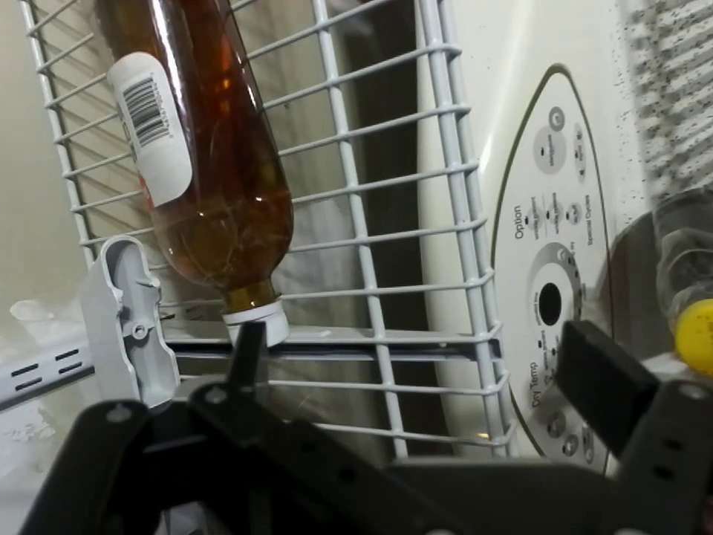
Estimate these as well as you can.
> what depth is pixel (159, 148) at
~23.0 centimeters
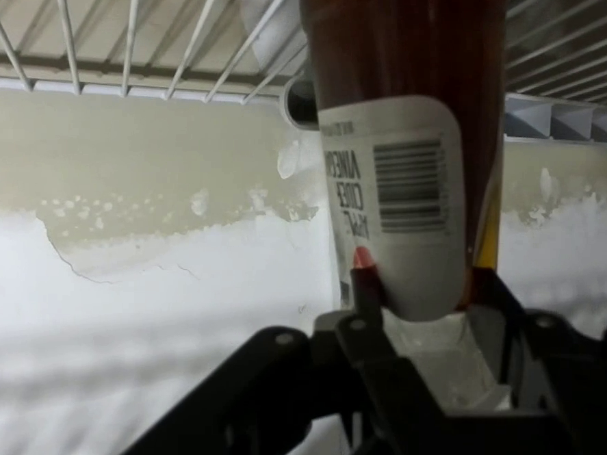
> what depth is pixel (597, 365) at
~9.7 centimeters
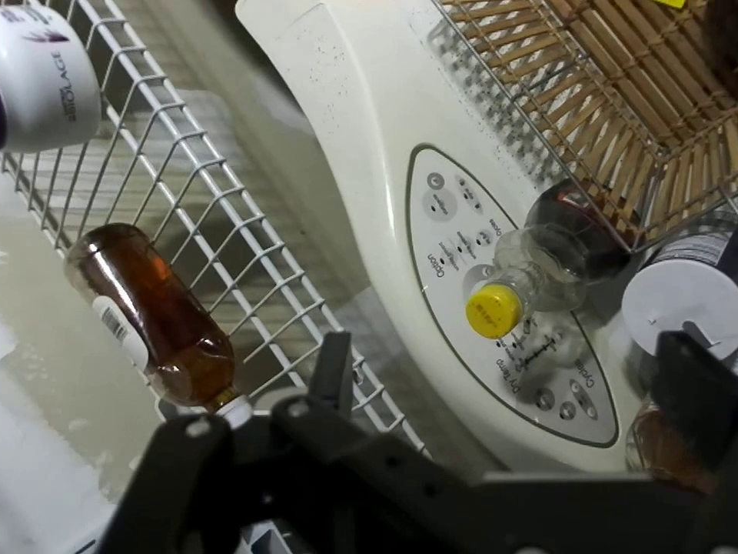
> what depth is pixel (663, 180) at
~46.2 centimeters
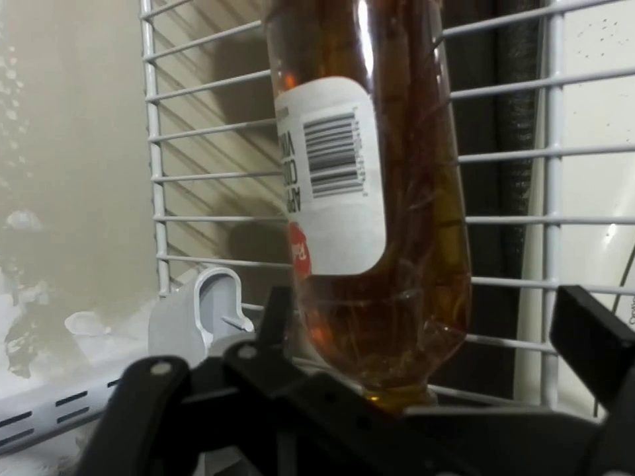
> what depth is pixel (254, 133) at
~42.3 centimeters
